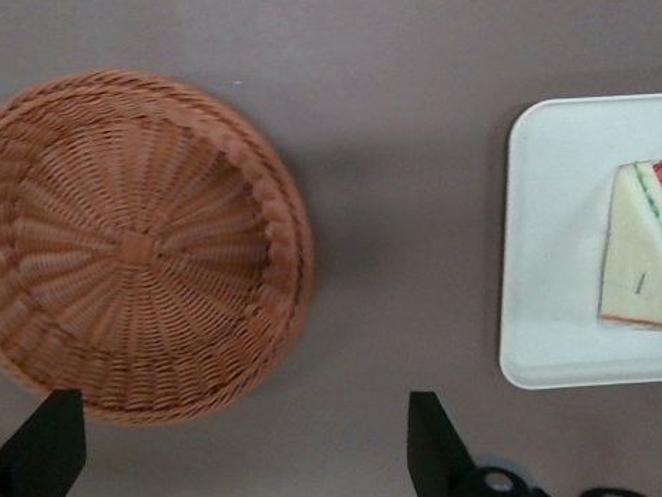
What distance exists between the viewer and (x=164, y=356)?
491mm

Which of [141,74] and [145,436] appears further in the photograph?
[145,436]

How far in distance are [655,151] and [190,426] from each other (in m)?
0.487

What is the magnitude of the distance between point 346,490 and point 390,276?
0.232 m

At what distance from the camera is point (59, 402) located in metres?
0.135

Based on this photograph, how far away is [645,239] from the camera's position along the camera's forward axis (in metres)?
0.474

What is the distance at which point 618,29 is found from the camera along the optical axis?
452 millimetres

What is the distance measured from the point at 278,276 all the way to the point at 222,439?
195 millimetres

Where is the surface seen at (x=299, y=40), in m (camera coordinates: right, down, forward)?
(-0.025, -0.167, 0.434)

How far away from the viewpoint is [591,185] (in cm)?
48.7

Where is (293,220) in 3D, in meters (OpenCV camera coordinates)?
(-0.029, -0.022, 0.419)

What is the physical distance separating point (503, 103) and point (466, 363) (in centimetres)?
24.0

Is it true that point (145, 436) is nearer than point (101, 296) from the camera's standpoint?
No

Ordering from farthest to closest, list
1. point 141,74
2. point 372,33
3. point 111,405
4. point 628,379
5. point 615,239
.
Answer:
point 628,379
point 615,239
point 111,405
point 372,33
point 141,74

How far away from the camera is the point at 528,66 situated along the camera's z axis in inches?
17.92

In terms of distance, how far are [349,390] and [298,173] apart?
8.49 inches

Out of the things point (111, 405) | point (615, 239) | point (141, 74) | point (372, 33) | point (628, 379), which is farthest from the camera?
point (628, 379)

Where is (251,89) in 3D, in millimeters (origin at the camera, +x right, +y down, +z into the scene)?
(-65, -130, 442)

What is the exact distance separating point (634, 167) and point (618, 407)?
23.8 cm

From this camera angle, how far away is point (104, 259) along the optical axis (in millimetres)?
464

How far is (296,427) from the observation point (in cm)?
54.3

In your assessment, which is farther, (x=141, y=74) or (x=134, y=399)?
(x=134, y=399)

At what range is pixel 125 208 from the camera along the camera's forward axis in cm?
45.1
